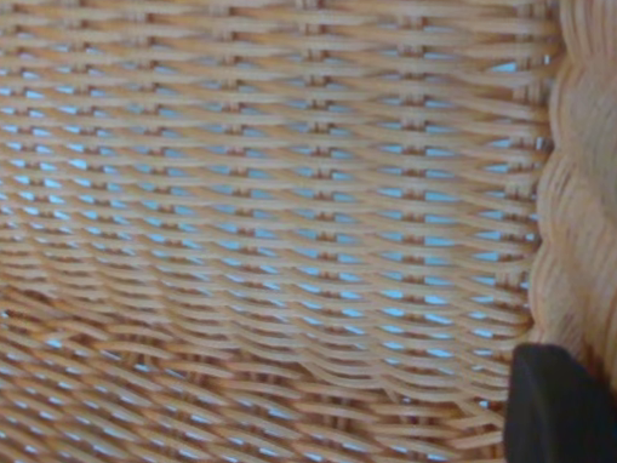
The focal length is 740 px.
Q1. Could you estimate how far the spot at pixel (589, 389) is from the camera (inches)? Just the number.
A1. 4.3

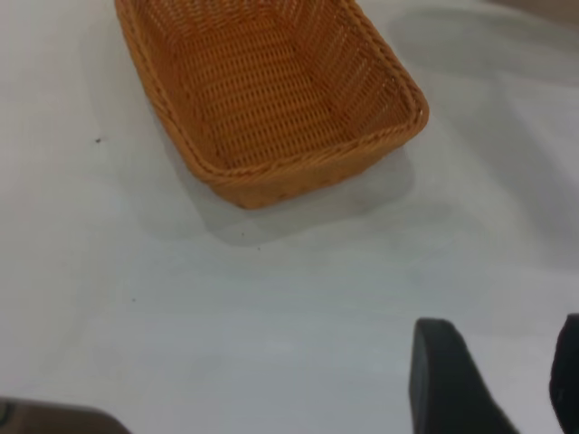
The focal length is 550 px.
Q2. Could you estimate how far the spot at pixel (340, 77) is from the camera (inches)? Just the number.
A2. 20.9

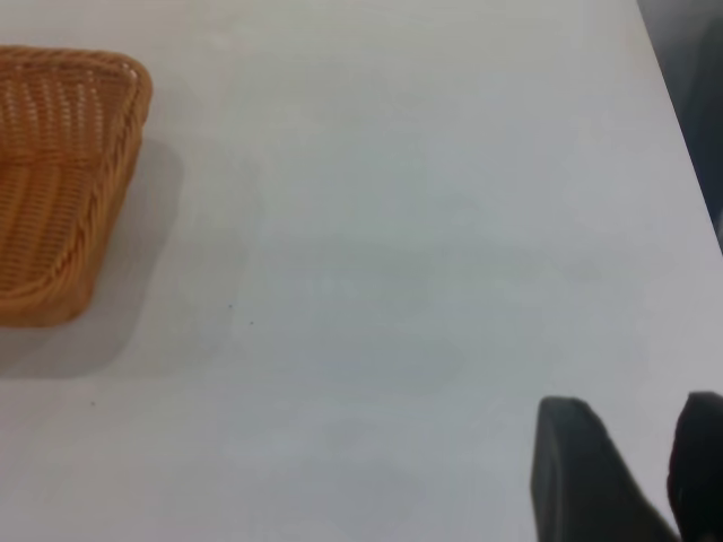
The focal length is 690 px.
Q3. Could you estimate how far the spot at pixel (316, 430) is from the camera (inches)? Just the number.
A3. 17.0

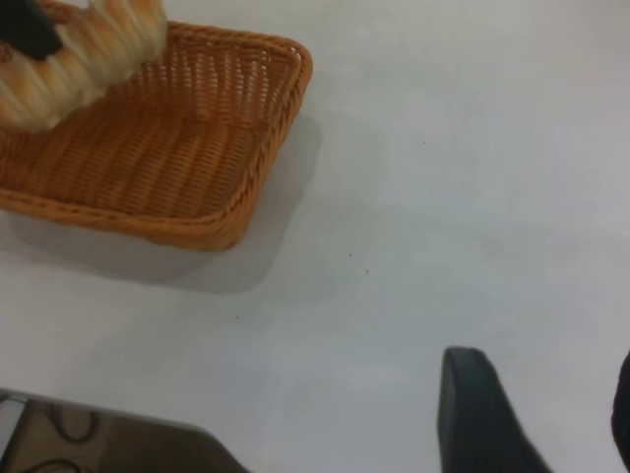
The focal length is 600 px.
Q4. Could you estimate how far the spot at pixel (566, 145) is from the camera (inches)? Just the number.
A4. 21.2

